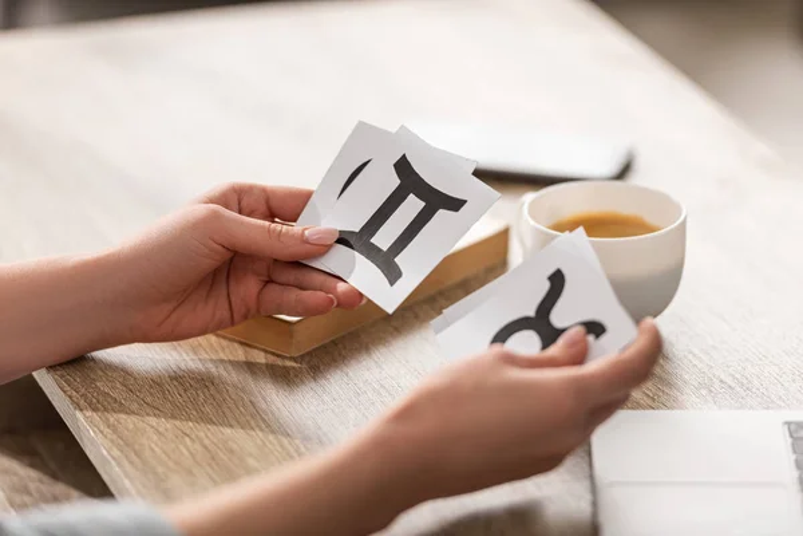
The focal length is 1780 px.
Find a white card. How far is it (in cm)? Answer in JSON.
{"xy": [541, 306], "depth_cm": 93.9}
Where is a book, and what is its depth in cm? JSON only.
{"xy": [344, 322], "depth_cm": 105.8}
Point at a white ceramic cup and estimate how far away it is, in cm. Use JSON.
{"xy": [617, 256], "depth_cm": 98.8}
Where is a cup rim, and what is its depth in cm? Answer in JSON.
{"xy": [604, 185], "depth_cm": 105.8}
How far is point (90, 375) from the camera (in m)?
1.023
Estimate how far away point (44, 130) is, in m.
1.406
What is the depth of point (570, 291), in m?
0.932
